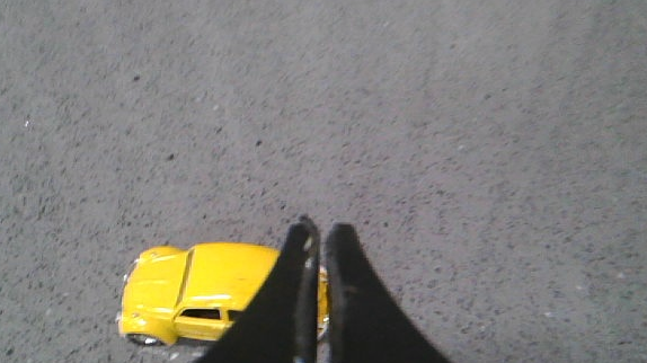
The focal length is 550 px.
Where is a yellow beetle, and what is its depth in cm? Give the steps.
Location: (191, 293)
Edge pixels: (195, 245), (201, 338)
Size in pixels = √((201 − 195)² + (338 − 245)²) = 93 px
Actual size ≈ 4.5 cm
Distance from the camera = focal length × actual size ÷ size in pixels = 550 × 4.5 ÷ 93 = 26.6 cm
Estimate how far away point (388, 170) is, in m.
0.359
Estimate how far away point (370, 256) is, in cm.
31.6
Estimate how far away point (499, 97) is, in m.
0.402
